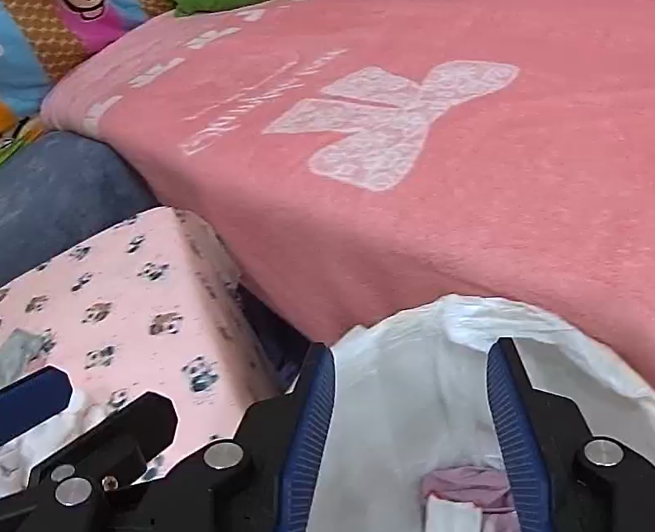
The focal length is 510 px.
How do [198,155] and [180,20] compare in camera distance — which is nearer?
[198,155]

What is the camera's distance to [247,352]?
1.644 feet

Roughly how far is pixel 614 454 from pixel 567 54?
0.599 metres

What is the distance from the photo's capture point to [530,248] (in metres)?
0.348

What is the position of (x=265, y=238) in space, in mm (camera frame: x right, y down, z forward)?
(-68, -29, 554)

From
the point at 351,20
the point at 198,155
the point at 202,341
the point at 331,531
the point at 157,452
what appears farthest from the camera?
the point at 351,20

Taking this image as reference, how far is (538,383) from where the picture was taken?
351 millimetres

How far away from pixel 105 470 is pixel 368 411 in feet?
0.908

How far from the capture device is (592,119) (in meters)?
0.432

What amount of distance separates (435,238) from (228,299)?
0.278 m

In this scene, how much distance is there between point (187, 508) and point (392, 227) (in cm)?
35.4

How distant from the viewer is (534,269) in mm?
335

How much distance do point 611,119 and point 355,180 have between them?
0.838 ft

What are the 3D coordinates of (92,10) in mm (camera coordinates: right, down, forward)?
(-586, -587, 1022)

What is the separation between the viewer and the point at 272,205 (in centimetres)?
50.0

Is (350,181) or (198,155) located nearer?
(350,181)

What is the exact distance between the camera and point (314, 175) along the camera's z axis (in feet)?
1.575

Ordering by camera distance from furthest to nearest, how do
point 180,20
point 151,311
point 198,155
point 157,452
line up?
1. point 180,20
2. point 198,155
3. point 151,311
4. point 157,452

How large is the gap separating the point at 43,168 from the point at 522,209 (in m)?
0.888

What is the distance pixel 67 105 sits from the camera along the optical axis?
3.173 ft

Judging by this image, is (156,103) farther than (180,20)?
No

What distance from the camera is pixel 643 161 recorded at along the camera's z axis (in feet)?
1.217

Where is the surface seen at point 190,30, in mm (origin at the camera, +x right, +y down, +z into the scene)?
(-321, -512, 1030)
